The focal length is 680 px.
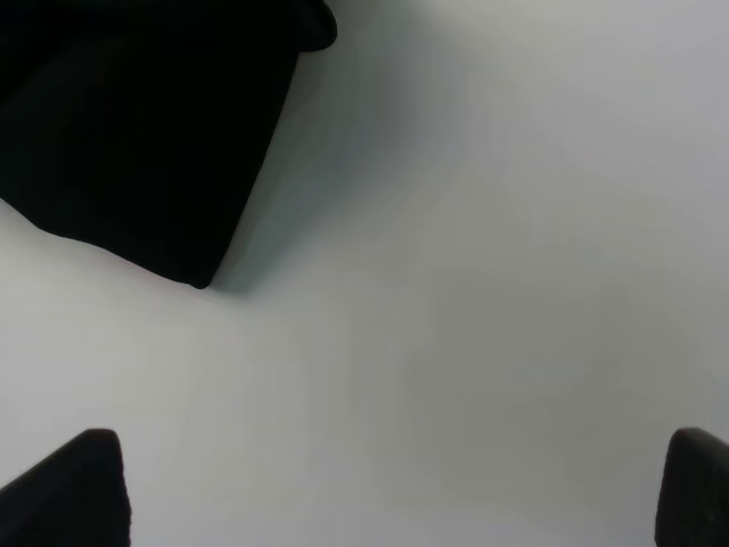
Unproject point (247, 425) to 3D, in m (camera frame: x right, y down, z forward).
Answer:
(-0.050, 0.065, 0.302)

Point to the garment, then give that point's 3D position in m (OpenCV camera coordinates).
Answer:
(138, 125), at (-0.091, -0.062, 0.281)

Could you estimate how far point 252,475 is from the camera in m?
0.302

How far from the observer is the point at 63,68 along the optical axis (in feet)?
0.910

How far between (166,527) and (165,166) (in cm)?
15.4

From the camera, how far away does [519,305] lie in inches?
12.44

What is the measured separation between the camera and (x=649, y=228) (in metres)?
0.323

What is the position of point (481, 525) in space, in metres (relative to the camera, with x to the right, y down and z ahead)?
(0.054, 0.111, 0.311)

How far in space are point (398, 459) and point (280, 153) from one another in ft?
0.481

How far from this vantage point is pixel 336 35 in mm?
309

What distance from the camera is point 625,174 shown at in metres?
0.323

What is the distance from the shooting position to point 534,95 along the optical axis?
31.9 centimetres

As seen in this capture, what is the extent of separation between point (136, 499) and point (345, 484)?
9.0 cm

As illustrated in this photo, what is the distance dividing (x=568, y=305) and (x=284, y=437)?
143 mm

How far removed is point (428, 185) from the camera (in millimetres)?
313
